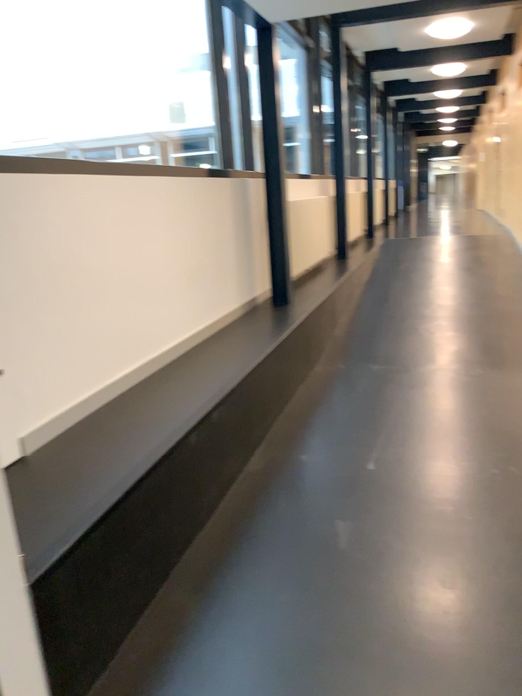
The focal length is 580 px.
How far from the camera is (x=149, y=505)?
7.06 feet

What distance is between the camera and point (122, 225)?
2.98 meters

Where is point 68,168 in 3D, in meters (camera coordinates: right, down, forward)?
(-0.83, -0.74, 2.49)

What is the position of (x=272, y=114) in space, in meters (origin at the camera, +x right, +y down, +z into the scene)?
(0.10, -1.81, 4.62)

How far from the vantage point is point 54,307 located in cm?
245

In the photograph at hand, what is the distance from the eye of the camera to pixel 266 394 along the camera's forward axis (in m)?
3.61

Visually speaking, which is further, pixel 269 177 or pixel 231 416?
pixel 269 177

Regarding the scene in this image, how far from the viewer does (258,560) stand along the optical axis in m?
2.27

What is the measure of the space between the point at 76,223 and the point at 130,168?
601mm

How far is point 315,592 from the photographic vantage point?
2.06m

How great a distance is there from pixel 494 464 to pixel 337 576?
120cm

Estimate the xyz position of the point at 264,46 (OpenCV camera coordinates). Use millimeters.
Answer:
(30, -2282, 4484)

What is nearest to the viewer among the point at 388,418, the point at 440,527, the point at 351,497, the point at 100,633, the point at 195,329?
the point at 100,633

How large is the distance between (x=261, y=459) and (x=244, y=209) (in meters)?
2.35

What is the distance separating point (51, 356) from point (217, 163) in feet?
8.49

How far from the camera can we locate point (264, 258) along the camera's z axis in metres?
4.95

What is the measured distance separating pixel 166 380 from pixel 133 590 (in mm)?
1144

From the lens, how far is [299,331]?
4590 mm

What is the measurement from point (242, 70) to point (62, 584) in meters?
4.03

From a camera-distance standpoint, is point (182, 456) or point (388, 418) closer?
point (182, 456)

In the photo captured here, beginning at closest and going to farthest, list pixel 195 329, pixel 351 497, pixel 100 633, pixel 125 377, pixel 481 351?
pixel 100 633 < pixel 351 497 < pixel 125 377 < pixel 195 329 < pixel 481 351

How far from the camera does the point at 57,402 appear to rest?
2.47m

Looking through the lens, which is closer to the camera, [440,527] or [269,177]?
[440,527]
